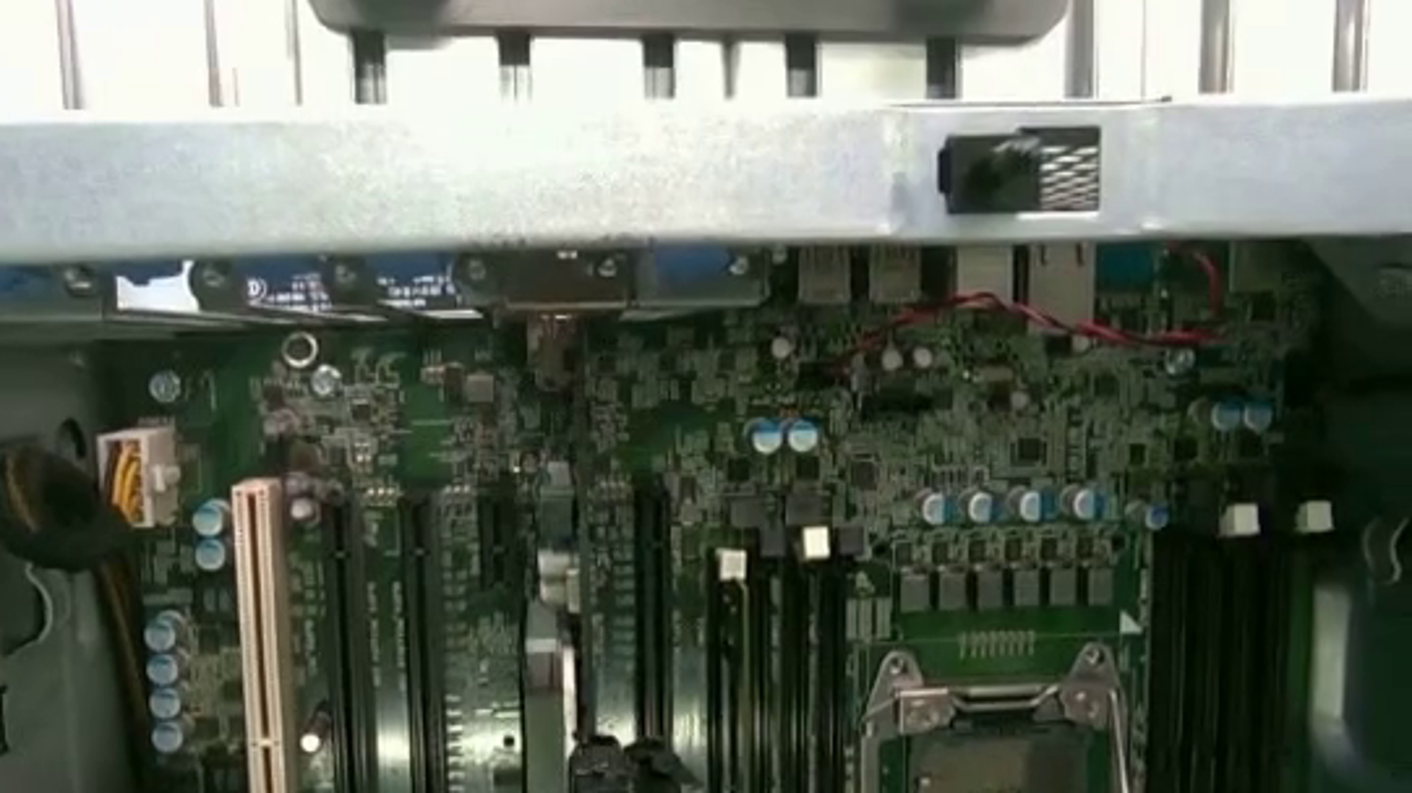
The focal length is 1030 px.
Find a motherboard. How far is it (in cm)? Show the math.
Position in the image: (781, 567)
Opposite edges: (141, 563), (1150, 592)
Apparent size = √((1150 − 141)² + (592 − 563)²) = 1009 px
True size ≈ 27.5 cm
Depth = focal length × true size ÷ apparent size = 1030 × 27.5 ÷ 1009 = 28.1 cm
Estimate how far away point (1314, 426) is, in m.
0.28
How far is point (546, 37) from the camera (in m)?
0.28
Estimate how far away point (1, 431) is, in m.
0.22
